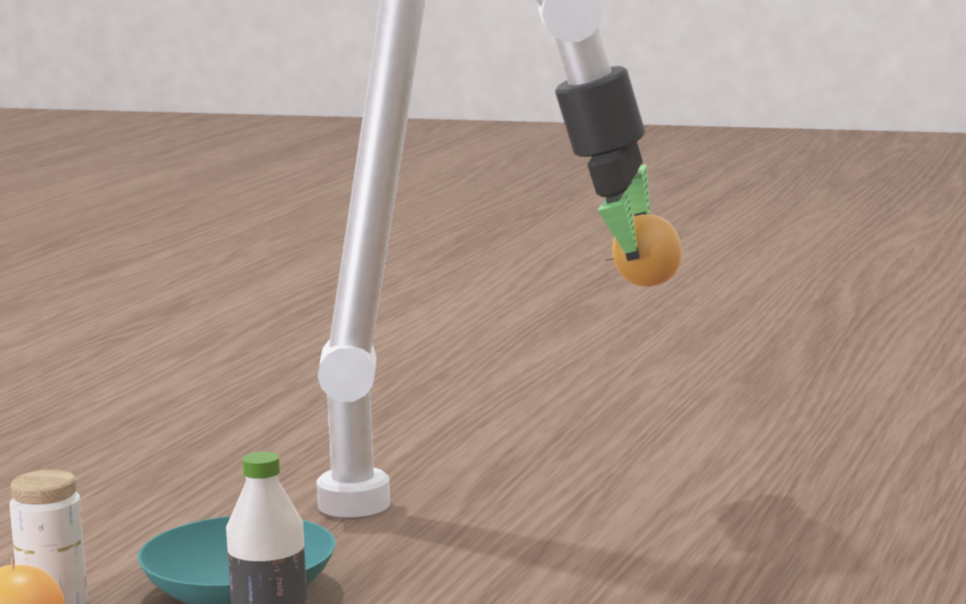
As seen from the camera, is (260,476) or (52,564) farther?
(52,564)

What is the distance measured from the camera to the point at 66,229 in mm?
3540

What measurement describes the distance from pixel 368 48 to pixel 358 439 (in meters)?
3.025

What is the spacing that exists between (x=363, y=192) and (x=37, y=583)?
50.9 cm

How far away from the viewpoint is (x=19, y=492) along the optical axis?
5.555 feet

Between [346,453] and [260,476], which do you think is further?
[346,453]

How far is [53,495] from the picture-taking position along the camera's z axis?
1692 mm

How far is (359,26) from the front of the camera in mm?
4857

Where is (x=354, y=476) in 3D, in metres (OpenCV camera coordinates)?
(-0.132, 0.179, 1.954)

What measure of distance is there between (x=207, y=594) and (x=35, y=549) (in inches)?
6.40

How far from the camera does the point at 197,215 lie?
3634mm

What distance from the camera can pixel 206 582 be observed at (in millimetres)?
1783

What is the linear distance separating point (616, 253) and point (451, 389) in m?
0.549

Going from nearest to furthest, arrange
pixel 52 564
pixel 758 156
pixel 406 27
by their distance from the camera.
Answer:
pixel 52 564 → pixel 406 27 → pixel 758 156

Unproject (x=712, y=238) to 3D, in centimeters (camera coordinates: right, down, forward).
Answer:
(39.7, -11.0, 327.9)

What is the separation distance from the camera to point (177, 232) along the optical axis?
11.413ft

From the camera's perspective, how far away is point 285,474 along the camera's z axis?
82.67 inches

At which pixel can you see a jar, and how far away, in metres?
(50,529), 1.695 metres
